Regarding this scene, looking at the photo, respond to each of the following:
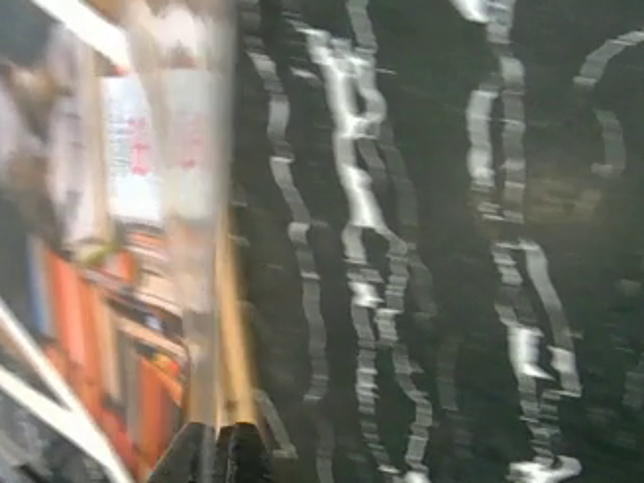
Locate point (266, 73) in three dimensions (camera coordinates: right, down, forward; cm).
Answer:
(-2.0, -5.6, 29.5)

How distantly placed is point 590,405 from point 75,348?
37.6 centimetres

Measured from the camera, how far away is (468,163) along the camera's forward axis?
0.237m

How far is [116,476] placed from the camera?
1.768ft

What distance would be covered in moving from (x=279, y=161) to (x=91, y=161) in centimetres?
15.4

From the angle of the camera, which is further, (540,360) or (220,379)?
(220,379)

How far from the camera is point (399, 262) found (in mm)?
270

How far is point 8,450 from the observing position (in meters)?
0.774

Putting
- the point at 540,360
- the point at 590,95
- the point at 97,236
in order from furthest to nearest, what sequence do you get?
1. the point at 97,236
2. the point at 540,360
3. the point at 590,95

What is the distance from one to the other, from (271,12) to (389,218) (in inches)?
3.06

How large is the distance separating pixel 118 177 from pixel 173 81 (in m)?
0.080

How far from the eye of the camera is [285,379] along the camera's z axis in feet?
1.127

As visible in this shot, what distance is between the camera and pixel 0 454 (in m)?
0.810

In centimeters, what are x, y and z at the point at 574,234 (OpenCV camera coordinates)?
(6.2, -0.1, 21.7)

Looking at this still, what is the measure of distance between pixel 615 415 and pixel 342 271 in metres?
0.105

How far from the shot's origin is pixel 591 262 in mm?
215

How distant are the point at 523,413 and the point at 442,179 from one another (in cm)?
7.1

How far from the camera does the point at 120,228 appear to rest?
0.417m

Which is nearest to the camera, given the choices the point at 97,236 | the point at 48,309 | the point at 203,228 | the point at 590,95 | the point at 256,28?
the point at 590,95

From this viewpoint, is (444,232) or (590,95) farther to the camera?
(444,232)

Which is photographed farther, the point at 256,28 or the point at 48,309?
the point at 48,309

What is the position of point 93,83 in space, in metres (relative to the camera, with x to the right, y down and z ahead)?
(-0.105, -0.072, 0.392)

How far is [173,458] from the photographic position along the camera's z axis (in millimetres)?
118
